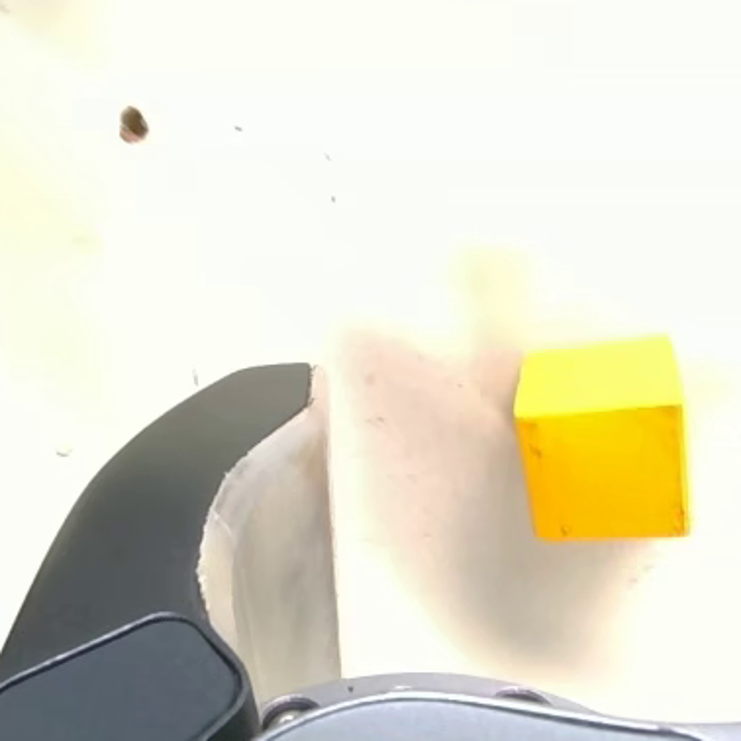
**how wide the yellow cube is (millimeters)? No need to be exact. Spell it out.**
forty millimetres

